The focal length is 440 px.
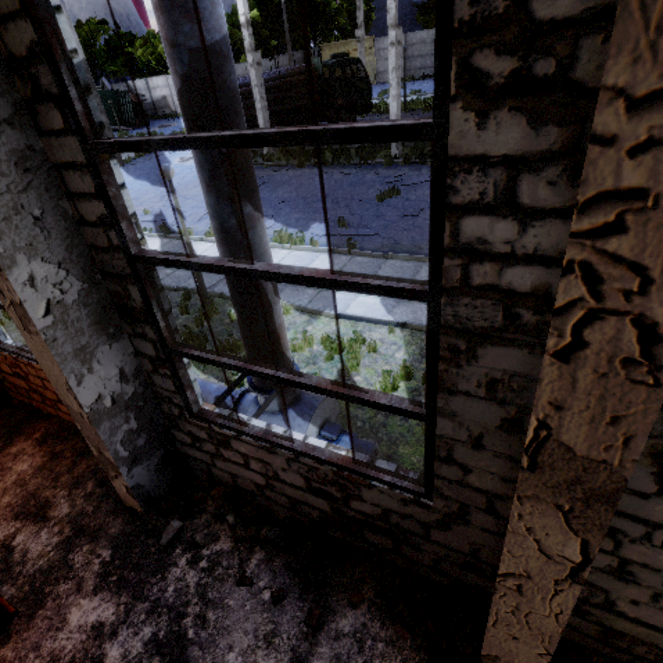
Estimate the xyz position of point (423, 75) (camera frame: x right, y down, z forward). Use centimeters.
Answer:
(827, -2348, 4236)

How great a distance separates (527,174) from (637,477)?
6.65 feet

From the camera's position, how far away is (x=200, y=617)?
4459 millimetres

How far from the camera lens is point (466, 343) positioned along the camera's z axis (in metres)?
2.89

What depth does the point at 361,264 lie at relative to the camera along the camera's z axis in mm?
12149

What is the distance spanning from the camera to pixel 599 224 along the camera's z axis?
148 cm

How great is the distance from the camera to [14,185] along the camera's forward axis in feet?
11.5

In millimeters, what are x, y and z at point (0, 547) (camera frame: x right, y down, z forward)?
(-4390, 2859, 5455)

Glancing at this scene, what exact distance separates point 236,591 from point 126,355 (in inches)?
112

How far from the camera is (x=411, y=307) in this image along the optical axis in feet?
32.9

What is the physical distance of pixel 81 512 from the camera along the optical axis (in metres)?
5.70

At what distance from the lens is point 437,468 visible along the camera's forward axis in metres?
3.67

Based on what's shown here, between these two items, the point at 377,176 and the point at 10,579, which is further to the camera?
the point at 377,176

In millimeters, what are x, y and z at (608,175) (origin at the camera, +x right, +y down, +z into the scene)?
(811, -459, 1401)

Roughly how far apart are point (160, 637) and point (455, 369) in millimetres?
4109

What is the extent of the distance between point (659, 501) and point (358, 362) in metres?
5.72

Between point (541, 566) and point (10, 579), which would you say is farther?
point (10, 579)

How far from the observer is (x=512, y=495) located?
346 centimetres

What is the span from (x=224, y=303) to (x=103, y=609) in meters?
7.58

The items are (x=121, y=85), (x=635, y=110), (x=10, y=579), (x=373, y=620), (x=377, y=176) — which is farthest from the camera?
(x=121, y=85)

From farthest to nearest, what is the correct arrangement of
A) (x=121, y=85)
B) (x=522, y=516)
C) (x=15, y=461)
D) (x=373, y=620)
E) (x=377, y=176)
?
(x=121, y=85), (x=377, y=176), (x=15, y=461), (x=373, y=620), (x=522, y=516)

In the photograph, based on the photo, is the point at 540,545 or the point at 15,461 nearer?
the point at 540,545

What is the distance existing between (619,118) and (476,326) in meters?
1.59
